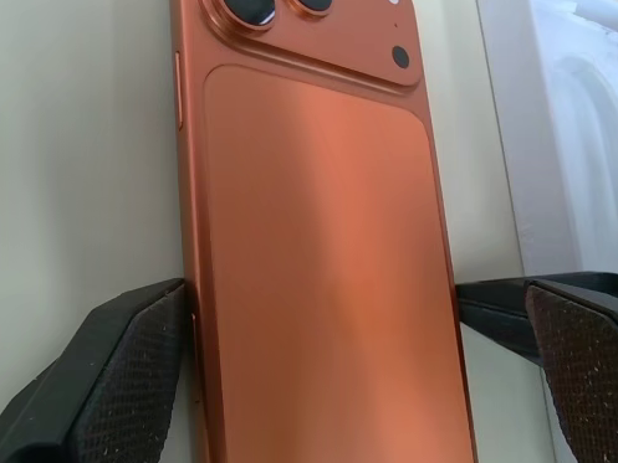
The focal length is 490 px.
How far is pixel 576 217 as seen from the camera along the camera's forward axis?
19.7cm

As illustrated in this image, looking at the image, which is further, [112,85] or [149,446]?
[112,85]

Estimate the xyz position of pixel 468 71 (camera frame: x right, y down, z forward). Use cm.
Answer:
(5.9, -6.0, 18.4)

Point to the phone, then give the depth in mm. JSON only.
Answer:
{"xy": [327, 288], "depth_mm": 106}

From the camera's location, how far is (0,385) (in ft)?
0.274

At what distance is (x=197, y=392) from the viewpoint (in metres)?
0.089

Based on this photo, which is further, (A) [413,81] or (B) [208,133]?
(A) [413,81]

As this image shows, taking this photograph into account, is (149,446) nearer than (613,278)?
Yes

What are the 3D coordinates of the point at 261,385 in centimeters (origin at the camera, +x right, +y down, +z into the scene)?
(-0.9, 2.9, 9.2)

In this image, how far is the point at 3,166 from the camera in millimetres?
92

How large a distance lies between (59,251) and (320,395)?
2.29 inches

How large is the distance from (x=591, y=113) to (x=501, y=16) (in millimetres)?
68

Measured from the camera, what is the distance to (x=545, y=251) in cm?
17.2

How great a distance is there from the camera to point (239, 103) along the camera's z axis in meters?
0.102

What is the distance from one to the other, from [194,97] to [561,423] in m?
0.091

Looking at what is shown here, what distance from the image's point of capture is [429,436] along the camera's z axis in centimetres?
11.3

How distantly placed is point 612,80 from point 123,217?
0.240 meters

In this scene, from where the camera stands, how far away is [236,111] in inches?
4.00
